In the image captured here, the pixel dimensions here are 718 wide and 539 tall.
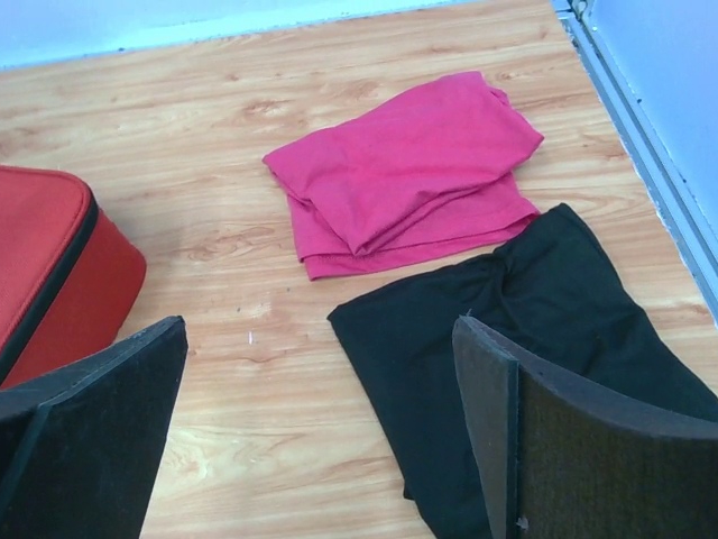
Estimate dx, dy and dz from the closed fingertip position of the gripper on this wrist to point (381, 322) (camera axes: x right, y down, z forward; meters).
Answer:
(0.030, 0.022, 0.225)

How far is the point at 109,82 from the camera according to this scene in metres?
0.59

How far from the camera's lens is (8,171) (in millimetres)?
380

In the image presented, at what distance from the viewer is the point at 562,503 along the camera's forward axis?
0.263 ft

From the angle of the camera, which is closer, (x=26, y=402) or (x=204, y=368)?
(x=26, y=402)

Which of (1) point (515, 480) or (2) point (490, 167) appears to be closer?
(1) point (515, 480)

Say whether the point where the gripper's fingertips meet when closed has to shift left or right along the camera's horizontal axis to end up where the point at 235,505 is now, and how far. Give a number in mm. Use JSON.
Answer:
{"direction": "left", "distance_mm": 73}

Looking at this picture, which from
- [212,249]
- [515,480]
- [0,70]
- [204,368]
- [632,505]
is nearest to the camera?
[632,505]

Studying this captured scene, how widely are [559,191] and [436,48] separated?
0.797ft

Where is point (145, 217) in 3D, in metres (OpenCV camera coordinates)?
(-0.214, -0.052, 0.472)

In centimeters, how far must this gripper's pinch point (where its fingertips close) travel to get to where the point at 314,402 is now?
23.1

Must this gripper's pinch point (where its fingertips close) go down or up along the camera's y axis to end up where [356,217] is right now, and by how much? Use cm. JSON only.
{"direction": "up", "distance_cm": 6.3}

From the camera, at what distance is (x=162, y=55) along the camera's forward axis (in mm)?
613

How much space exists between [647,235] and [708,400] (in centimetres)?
16.1

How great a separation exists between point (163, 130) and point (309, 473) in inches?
15.99

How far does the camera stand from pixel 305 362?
38.1 centimetres

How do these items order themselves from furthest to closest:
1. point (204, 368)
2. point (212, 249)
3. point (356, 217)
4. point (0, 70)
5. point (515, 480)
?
1. point (0, 70)
2. point (212, 249)
3. point (356, 217)
4. point (204, 368)
5. point (515, 480)

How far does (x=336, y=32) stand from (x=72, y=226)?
1.363ft

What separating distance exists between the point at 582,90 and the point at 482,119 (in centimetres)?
14.8

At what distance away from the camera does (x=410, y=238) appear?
42.1 cm

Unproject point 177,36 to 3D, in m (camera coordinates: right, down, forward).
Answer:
(-0.242, -0.311, 0.628)

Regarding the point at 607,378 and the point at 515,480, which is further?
the point at 607,378

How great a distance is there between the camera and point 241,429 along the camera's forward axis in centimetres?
35.7

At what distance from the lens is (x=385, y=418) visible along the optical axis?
13.42 inches

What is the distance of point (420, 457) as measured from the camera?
321 mm

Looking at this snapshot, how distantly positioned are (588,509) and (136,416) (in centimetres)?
9.4

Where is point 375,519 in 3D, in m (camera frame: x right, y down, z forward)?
(0.010, 0.166, 0.321)
